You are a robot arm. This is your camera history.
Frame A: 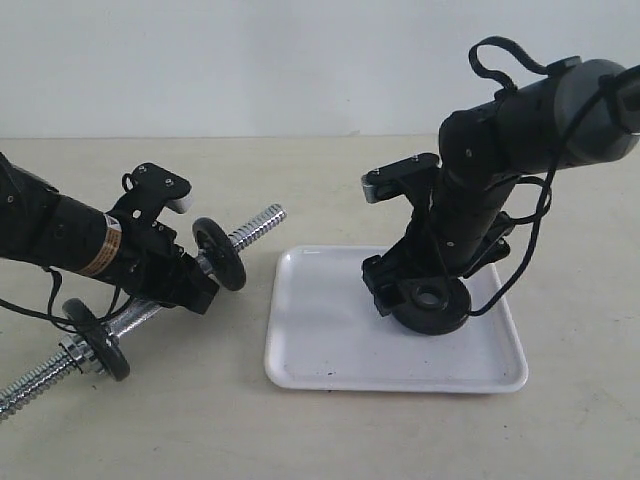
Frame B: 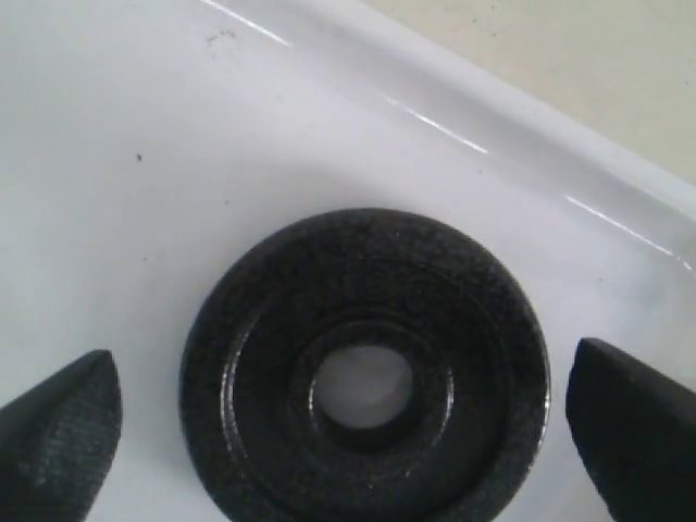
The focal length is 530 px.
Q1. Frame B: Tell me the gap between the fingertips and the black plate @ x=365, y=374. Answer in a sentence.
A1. The distance from the fingertips to the black plate @ x=365, y=374 is 0.026 m.

